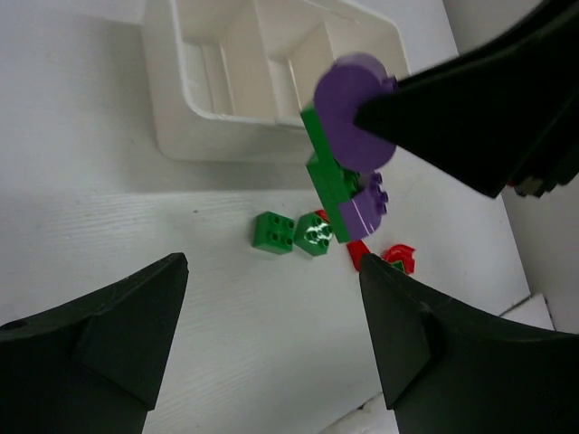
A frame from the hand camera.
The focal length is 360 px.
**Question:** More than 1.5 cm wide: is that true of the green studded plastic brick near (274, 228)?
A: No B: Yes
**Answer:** B

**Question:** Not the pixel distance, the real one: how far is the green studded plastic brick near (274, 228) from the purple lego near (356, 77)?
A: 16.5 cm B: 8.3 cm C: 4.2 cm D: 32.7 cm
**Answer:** A

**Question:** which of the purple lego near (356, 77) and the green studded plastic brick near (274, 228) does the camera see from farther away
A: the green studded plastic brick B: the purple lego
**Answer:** A

